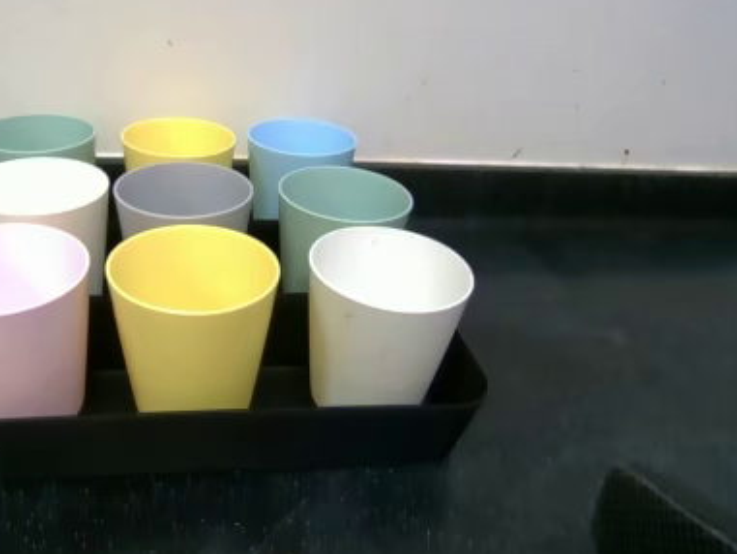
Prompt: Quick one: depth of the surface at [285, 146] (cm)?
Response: 48.5 centimeters

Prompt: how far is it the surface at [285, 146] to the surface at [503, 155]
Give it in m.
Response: 0.199 meters

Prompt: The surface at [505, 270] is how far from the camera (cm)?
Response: 52.4 centimeters

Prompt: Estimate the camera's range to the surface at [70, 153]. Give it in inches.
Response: 15.3 inches

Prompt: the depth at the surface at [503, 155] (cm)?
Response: 57.1 centimeters

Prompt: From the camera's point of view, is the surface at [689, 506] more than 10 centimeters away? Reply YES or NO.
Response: NO

